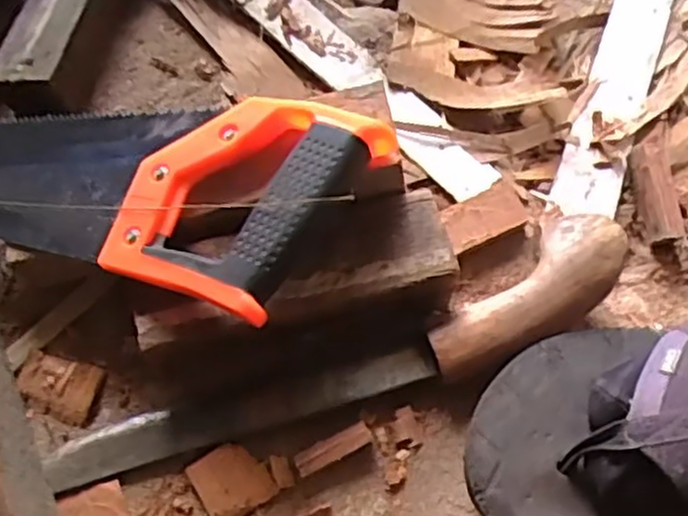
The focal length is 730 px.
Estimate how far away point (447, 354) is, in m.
0.386
